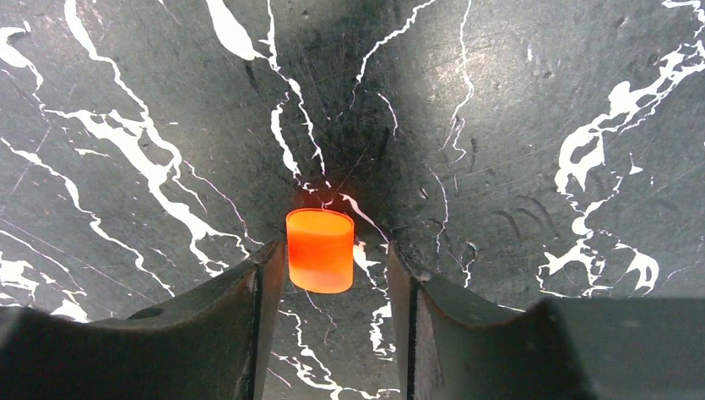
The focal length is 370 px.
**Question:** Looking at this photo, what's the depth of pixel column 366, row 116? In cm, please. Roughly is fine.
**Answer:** Approximately 12cm.

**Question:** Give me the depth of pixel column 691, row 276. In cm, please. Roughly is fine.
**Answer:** It's 16cm away.

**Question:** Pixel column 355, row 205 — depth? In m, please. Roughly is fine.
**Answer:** Roughly 0.14m from the viewpoint.

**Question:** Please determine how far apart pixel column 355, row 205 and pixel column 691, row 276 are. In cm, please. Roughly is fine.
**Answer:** Looks like 16cm.

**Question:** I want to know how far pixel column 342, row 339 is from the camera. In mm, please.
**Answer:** Maybe 194mm.

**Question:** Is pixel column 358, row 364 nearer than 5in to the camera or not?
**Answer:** no

